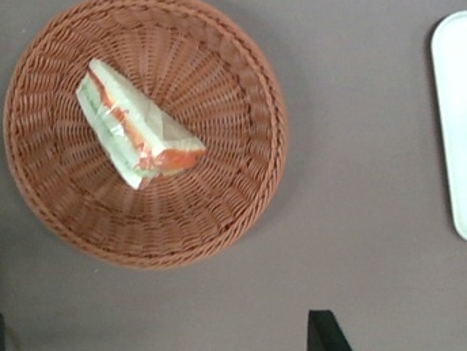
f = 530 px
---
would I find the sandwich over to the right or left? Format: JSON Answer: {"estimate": "left"}
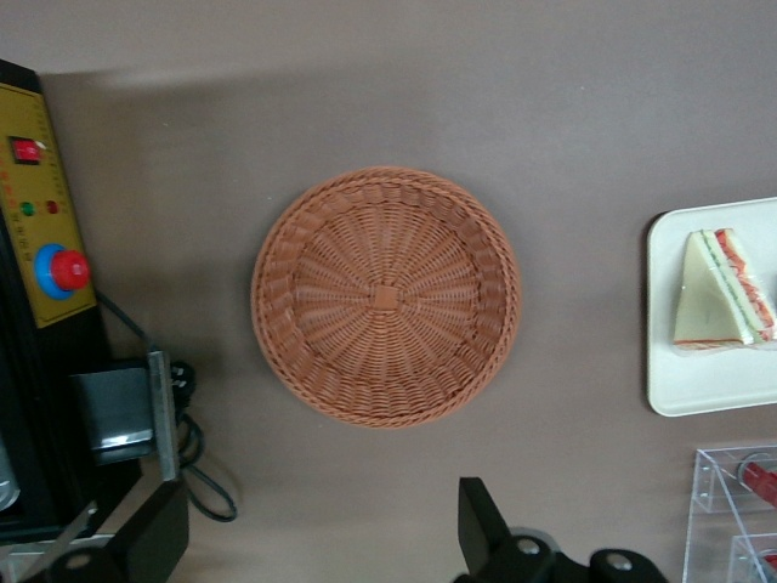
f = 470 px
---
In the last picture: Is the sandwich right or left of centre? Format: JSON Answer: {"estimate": "right"}
